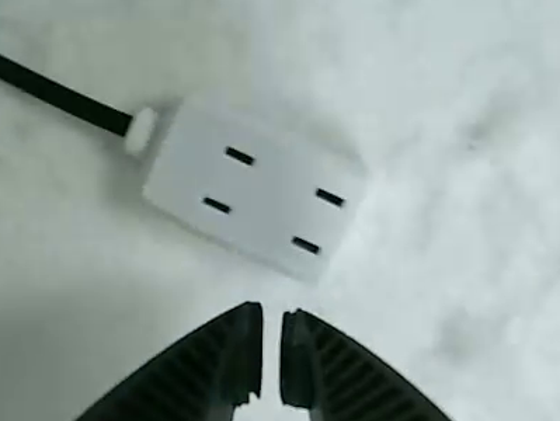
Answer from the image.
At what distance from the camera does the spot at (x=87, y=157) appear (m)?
0.167

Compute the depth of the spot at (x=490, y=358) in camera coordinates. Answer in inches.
6.6

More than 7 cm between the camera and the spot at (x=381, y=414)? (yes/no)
Yes.

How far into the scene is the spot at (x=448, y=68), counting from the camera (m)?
0.157

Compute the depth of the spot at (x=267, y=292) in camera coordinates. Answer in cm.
16.9

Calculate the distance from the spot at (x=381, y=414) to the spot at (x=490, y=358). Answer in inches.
3.1

